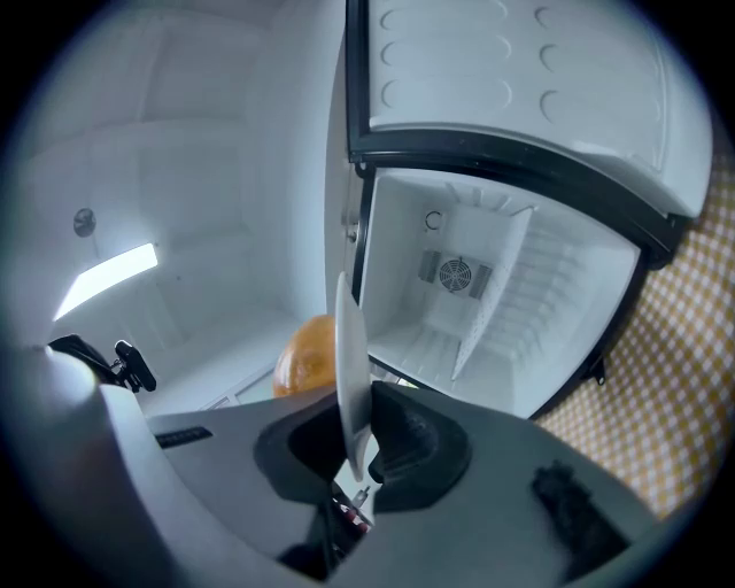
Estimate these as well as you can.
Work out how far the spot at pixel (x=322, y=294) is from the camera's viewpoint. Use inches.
82 inches

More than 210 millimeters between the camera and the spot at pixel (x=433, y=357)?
yes

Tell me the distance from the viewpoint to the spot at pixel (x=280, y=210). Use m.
1.97 meters

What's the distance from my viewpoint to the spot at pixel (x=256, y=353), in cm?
205 centimeters

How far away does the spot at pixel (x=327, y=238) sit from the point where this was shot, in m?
1.76 meters

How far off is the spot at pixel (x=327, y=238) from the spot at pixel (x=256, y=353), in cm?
180 centimeters

